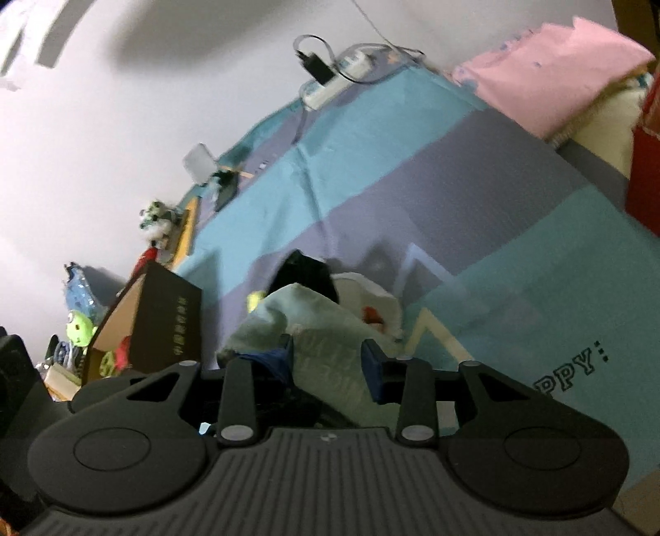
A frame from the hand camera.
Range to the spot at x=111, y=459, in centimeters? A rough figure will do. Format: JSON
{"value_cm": 4}
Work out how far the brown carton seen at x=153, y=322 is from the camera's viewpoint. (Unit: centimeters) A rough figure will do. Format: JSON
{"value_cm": 35}
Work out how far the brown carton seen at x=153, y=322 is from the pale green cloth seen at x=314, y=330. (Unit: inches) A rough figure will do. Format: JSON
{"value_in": 12}
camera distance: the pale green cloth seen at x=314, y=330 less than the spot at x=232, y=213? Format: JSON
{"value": true}
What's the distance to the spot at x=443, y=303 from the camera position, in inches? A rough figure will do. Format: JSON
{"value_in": 9}
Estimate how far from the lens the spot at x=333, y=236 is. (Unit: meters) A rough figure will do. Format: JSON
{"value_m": 0.34}
